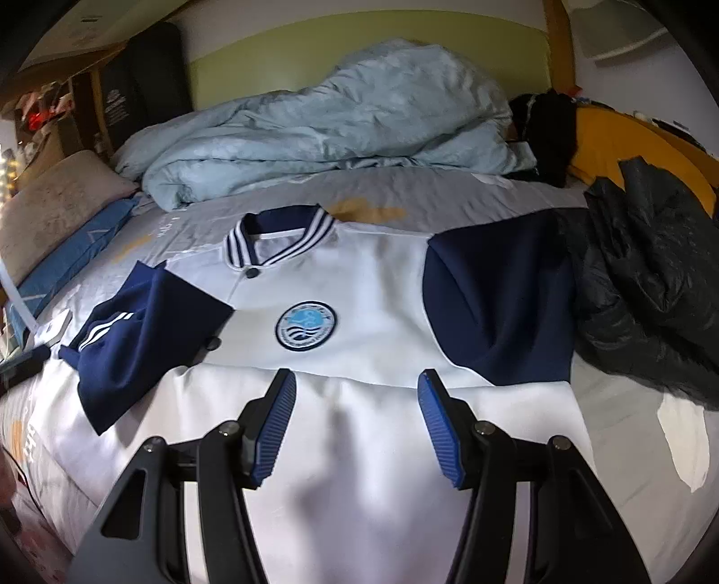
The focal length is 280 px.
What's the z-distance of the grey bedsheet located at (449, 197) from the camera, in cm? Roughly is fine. 44
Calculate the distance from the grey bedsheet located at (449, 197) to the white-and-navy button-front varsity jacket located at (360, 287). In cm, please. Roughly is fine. 28
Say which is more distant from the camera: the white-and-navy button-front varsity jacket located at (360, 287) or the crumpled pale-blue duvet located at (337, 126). crumpled pale-blue duvet
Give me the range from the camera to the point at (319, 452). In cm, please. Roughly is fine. 15
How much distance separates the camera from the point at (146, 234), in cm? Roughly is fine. 56
